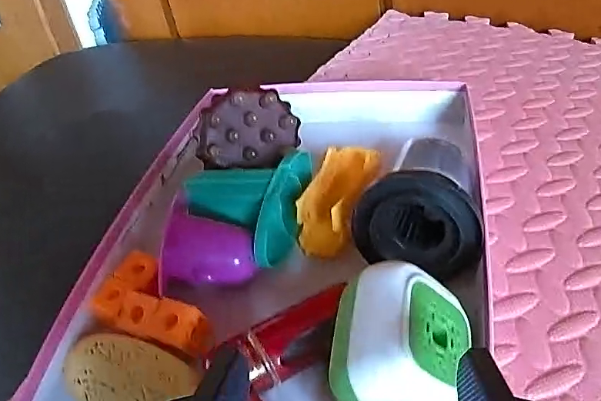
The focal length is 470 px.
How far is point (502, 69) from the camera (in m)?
0.367
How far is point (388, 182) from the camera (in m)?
0.198
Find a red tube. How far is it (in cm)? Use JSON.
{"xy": [297, 332], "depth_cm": 18.0}
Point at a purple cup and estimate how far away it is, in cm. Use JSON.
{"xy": [205, 255], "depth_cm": 20.8}
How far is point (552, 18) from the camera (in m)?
0.422
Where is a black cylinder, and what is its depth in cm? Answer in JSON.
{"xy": [416, 225], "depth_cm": 20.5}
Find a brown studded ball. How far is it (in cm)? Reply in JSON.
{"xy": [247, 128], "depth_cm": 26.0}
